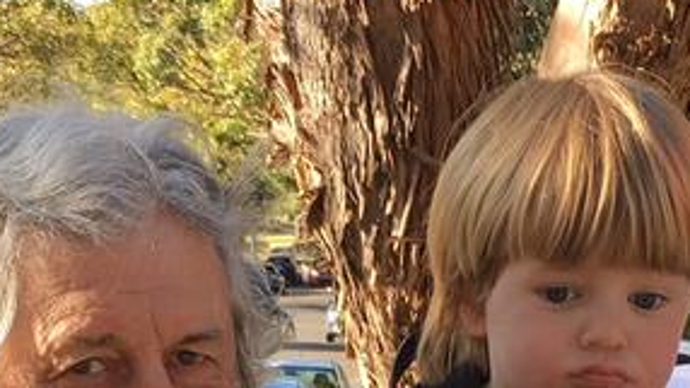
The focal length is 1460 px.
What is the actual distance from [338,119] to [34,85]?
0.67 meters

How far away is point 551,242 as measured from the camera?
2.15 metres

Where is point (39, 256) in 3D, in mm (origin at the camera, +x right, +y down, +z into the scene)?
(-377, 79, 1834)

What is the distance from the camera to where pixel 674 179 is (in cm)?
219

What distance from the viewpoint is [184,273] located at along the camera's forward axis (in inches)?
75.5

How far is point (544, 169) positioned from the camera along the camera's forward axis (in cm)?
217

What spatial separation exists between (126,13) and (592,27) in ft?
76.9

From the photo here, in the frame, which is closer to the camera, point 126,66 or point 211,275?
point 211,275

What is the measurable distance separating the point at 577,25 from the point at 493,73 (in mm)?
203

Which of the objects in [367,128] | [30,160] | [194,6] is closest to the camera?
[30,160]

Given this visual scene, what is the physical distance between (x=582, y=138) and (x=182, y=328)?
0.69 m

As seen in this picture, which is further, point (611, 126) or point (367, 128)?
point (367, 128)

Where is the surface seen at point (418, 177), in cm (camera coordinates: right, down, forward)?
(15, -3, 296)

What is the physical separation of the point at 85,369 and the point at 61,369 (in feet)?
0.11

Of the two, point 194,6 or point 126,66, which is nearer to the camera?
point 194,6

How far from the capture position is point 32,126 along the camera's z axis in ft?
6.60

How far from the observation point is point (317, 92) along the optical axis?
118 inches

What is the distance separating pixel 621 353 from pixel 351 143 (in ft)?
3.21

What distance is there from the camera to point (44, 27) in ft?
72.5

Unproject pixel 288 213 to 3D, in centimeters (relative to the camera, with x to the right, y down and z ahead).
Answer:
(-9, 3, 236)

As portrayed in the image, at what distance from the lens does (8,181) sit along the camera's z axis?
1891mm

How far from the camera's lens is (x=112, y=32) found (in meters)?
25.9

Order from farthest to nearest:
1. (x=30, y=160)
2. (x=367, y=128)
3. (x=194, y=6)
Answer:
(x=194, y=6)
(x=367, y=128)
(x=30, y=160)
